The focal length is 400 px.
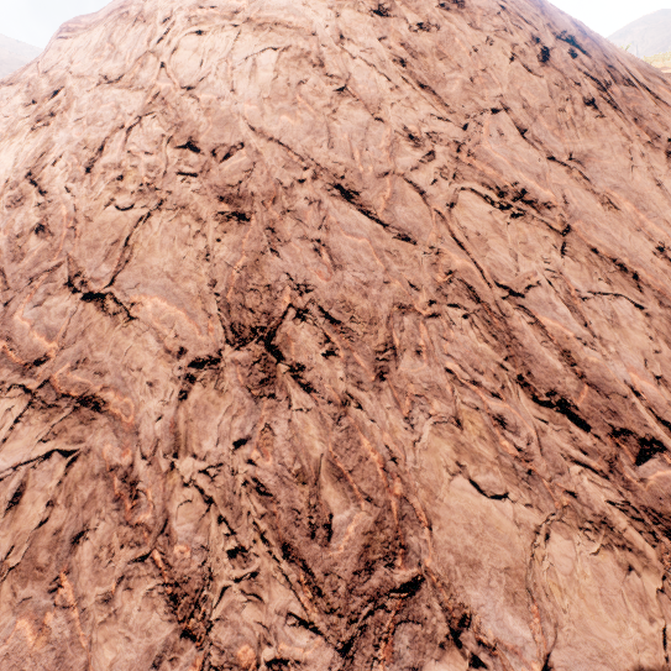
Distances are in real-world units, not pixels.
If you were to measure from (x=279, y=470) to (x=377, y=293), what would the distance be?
1.41 meters

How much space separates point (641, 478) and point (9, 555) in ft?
12.3

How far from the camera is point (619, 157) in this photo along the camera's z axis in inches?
149

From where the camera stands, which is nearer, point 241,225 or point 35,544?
point 35,544

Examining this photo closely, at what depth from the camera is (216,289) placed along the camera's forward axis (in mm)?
3095

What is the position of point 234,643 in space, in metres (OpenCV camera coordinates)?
(-0.50, 1.52, 1.99)

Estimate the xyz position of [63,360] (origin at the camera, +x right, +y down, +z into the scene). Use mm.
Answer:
(-2011, 181, 2983)

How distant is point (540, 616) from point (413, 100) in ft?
13.7

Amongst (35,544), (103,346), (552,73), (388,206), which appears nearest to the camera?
(35,544)

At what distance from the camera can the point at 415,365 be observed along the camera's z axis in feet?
8.79

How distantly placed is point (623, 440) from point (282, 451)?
2146mm

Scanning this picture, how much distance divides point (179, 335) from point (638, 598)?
10.4 ft

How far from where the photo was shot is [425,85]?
3894 mm

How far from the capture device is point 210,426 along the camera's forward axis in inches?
102

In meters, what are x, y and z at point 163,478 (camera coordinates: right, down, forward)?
(-1.04, 0.87, 2.45)

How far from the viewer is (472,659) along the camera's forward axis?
191 cm

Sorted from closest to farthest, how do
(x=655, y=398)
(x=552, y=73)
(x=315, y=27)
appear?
(x=655, y=398), (x=552, y=73), (x=315, y=27)

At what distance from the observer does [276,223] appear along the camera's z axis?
10.9ft

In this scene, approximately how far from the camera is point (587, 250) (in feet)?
10.6

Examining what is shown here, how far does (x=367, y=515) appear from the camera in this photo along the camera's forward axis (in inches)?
87.9

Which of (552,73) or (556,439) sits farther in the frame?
(552,73)

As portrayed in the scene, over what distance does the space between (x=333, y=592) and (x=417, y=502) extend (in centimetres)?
64

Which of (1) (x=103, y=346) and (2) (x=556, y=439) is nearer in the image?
(2) (x=556, y=439)
